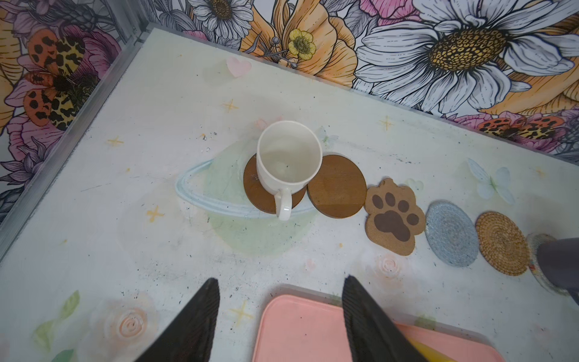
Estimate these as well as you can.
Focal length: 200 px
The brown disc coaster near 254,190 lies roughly 24.5 centimetres from the fingertips.
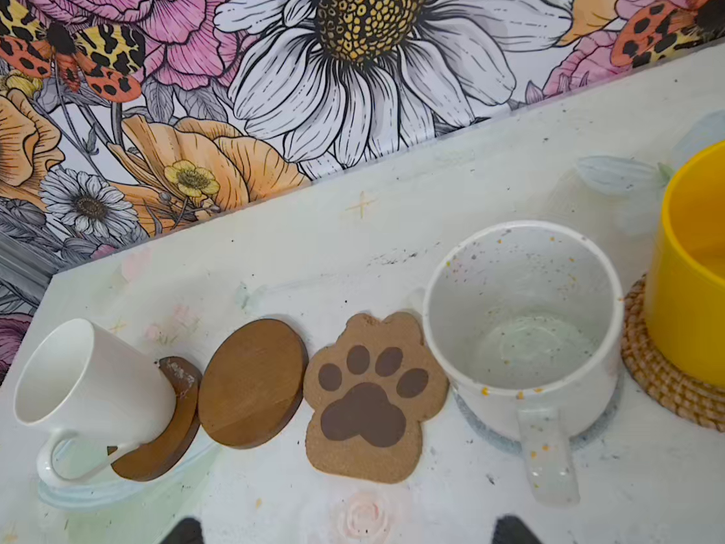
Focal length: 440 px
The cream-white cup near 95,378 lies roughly 29.0 centimetres from the fingertips.
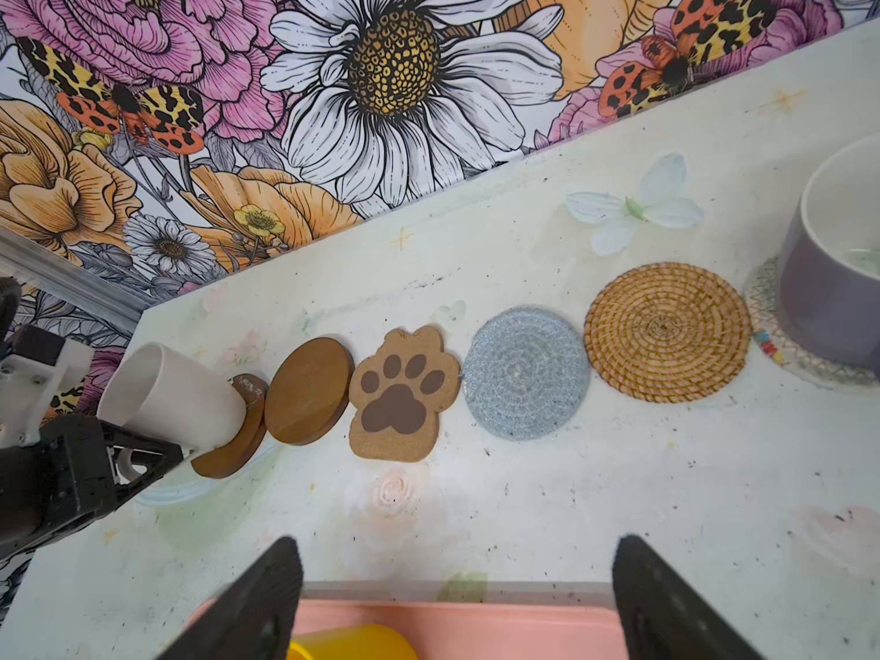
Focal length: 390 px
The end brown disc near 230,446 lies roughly 40.3 centimetres from the fingertips.
